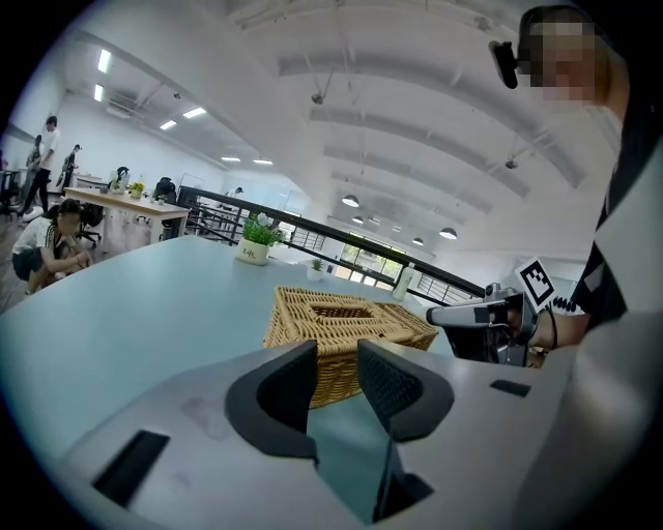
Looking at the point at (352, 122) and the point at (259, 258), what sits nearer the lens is the point at (259, 258).
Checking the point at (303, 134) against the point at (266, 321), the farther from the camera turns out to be the point at (303, 134).
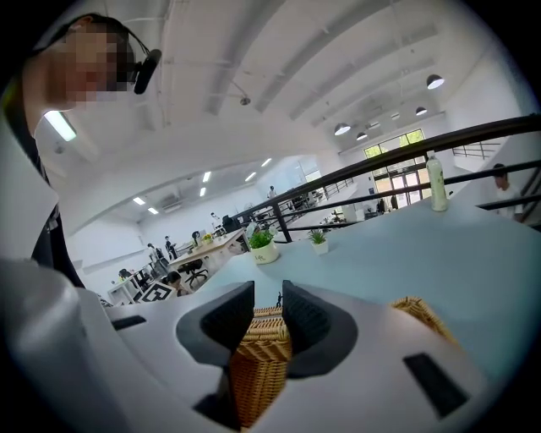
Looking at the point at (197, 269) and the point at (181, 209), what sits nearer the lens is the point at (197, 269).
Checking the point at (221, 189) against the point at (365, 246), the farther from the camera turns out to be the point at (221, 189).
